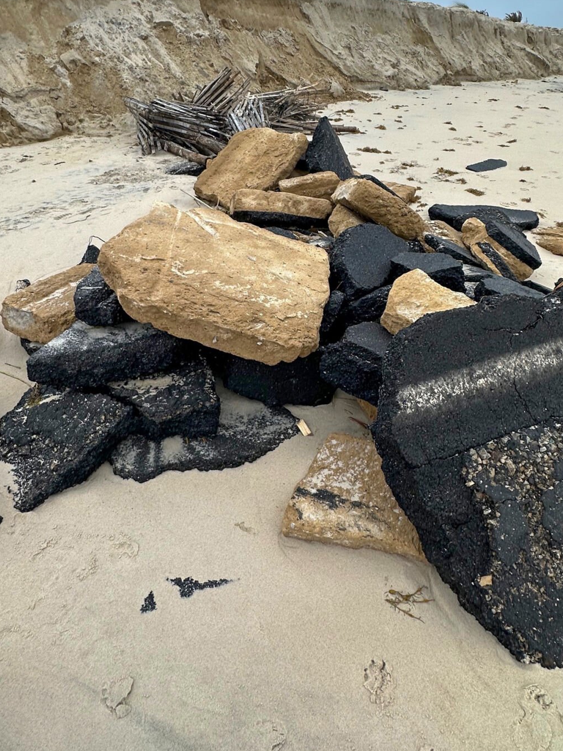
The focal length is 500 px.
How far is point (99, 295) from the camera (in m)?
2.488
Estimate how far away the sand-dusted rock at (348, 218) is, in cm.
367.4
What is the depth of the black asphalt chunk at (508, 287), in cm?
279.9
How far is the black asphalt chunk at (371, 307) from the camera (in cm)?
264.1
